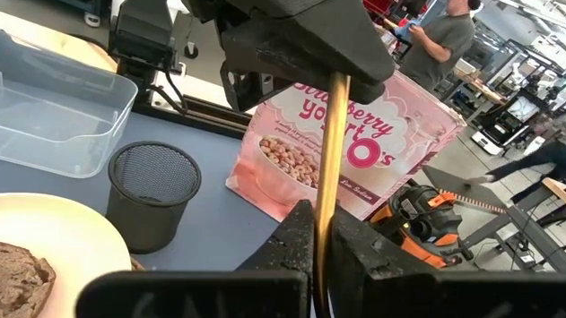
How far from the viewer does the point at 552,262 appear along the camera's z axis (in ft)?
5.845

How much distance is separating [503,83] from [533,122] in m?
0.751

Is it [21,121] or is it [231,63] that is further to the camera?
[21,121]

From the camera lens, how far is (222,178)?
1.539 ft

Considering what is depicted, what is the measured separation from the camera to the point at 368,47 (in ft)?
0.325

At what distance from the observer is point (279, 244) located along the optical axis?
6.9 cm

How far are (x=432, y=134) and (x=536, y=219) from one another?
247.6 centimetres

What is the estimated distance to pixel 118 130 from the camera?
0.378 metres

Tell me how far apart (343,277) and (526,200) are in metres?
2.638

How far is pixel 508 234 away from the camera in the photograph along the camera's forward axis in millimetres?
2253

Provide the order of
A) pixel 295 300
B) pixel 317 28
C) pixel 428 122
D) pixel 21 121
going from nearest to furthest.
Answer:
1. pixel 295 300
2. pixel 317 28
3. pixel 428 122
4. pixel 21 121

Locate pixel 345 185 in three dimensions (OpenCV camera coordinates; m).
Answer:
(0.084, 0.036, 0.389)

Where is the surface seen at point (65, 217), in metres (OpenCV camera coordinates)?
(-0.217, 0.058, 0.286)

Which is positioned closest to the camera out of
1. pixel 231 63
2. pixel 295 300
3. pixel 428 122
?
pixel 295 300

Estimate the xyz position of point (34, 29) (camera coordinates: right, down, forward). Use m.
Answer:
(-0.437, -0.229, 0.509)

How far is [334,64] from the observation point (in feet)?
0.335

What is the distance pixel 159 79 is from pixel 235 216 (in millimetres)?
301

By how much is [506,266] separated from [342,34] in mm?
2967

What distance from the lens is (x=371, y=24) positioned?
0.331 ft

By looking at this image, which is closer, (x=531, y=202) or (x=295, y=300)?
(x=295, y=300)

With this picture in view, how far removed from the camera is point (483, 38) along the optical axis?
15.395ft

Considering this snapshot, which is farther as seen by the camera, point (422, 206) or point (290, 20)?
point (422, 206)

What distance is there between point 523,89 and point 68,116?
5.799 metres
